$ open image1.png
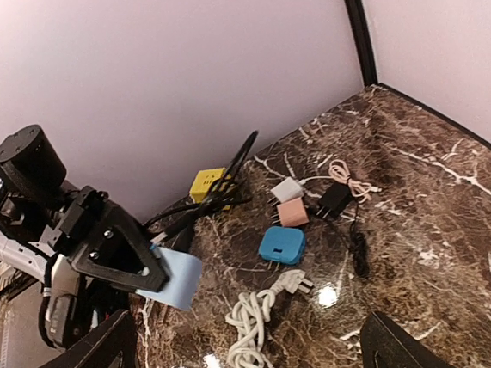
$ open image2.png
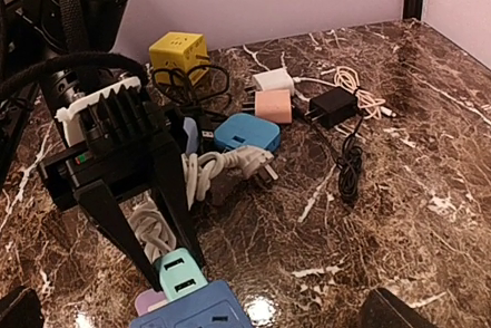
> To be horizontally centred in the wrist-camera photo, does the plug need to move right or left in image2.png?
left
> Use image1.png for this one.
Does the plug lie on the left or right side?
right
